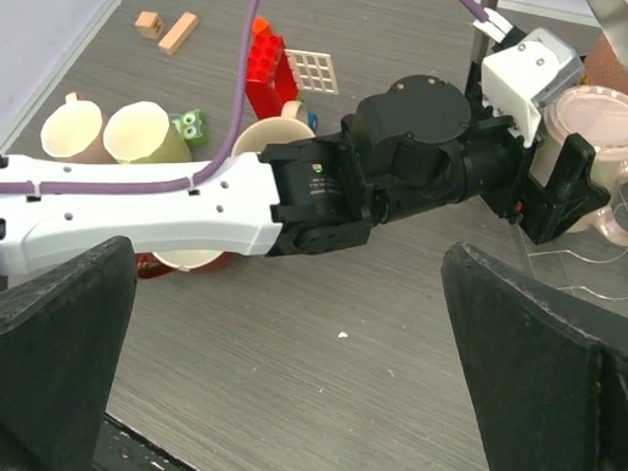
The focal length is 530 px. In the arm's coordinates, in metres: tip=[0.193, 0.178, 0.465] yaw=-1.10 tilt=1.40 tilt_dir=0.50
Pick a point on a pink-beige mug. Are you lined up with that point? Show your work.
Pink-beige mug: pixel (595, 112)
Going straight down, the gripper lands at: (381, 422)
Offset right in the image ≈ 0.187 m
Offset up in the image ≈ 0.182 m
Image right, in the arm's axes = (cos(yaw), sin(yaw)) = (cos(-1.10), sin(-1.10)) = (0.454, -0.891)
Image up, in the arm's axes = (-sin(yaw), cos(yaw)) = (0.891, 0.454)
Move = offset right * image right + offset up * image up = 0.187 * (0.454, -0.891) + 0.182 * (0.891, 0.454) = (0.247, -0.084) m
Goal = tip + move = (0.193, 0.178) + (0.247, -0.084) = (0.440, 0.094) m
Length of the move = sqrt(0.247^2 + (-0.084)^2) = 0.261 m
Lined up (within 0.02 m)? 0.261 >= 0.02, so no
